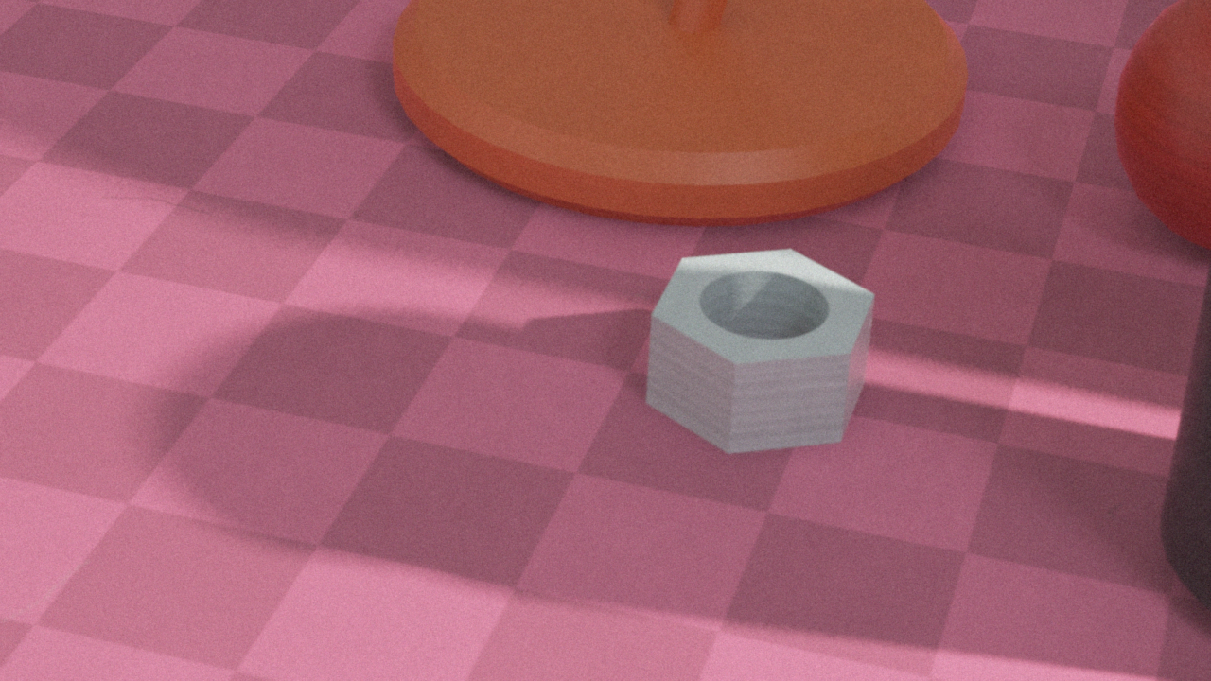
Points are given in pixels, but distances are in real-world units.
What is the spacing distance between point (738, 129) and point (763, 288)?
64mm

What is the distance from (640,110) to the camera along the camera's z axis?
0.57m

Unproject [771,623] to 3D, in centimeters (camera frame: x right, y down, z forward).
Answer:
(2.9, 4.9, 44.7)

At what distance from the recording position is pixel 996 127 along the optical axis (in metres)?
0.61

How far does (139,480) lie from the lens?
474 millimetres

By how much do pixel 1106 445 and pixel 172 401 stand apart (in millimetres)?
178

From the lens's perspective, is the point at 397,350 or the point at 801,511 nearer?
the point at 801,511

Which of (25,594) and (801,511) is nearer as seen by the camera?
(25,594)

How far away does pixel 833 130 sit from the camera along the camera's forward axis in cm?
56.3

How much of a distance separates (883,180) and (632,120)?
56mm

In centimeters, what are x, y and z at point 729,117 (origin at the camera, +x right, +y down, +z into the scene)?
(2.7, -4.8, 56.6)

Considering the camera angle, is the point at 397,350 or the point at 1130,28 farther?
the point at 1130,28

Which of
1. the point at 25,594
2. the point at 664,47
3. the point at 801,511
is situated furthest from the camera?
the point at 664,47

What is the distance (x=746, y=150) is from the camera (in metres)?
0.55

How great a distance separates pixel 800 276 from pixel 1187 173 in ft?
0.29

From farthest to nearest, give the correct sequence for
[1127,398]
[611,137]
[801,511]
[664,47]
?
[664,47] → [611,137] → [1127,398] → [801,511]

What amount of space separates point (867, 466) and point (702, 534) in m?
0.04

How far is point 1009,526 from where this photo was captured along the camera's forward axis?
1.554 ft

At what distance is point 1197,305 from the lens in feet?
1.78

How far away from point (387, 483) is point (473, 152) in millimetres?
113

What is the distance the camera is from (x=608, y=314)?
0.53 metres

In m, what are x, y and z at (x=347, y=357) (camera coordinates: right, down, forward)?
(-0.051, 0.003, 0.511)

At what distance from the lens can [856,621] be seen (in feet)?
1.47
